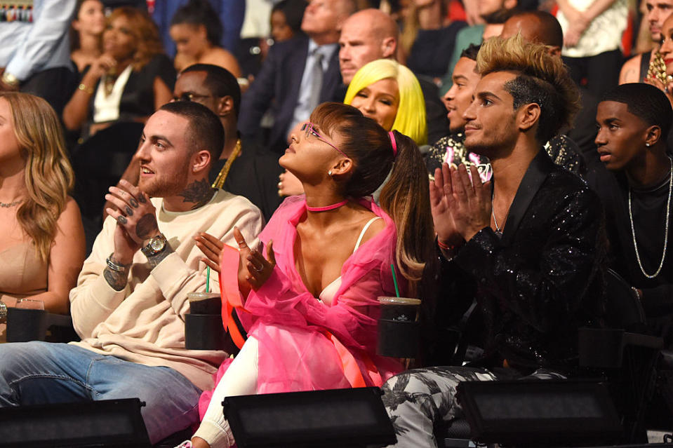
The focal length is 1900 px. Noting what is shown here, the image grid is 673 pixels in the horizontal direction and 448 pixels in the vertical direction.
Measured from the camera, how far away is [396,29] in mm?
11891

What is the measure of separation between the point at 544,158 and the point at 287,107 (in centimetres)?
679

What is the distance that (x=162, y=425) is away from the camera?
21.0 ft

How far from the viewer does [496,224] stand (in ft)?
22.6

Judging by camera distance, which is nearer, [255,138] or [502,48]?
[502,48]

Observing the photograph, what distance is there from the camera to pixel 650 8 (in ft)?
37.3

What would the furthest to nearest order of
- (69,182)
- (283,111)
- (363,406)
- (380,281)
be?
(283,111)
(69,182)
(380,281)
(363,406)

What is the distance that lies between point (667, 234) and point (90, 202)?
5119 mm

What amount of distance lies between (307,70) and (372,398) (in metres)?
8.39

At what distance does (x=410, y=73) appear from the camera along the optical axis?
9844 millimetres

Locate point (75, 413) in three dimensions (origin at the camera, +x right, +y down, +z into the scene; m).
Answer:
(-0.71, 0.52, 5.15)

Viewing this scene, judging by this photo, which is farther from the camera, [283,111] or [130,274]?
[283,111]

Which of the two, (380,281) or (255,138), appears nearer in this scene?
(380,281)

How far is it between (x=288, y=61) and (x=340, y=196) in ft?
24.1

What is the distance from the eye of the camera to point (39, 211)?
7895 millimetres

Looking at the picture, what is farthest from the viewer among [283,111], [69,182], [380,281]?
[283,111]

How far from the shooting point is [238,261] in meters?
6.11

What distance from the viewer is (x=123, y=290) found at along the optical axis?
23.3 feet

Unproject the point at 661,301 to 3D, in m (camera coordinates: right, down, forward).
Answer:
(1.35, 0.32, 7.86)

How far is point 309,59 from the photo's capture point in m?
13.7

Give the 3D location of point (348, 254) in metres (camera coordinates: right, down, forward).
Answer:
(0.04, 0.11, 6.49)

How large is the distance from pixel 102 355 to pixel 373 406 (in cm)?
183

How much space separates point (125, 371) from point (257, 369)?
0.76 meters
